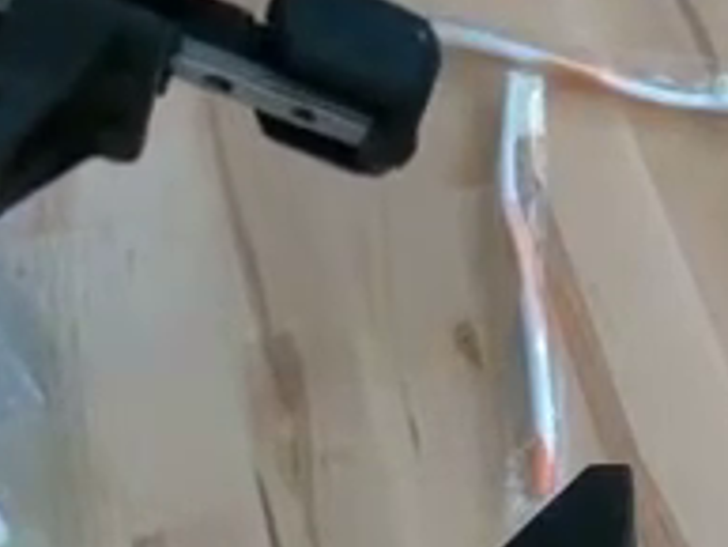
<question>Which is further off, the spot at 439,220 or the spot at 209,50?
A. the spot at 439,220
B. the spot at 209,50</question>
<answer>A</answer>
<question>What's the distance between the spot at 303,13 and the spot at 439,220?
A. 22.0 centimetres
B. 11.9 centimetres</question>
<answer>A</answer>
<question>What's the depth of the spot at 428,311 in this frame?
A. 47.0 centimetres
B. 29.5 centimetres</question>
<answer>A</answer>
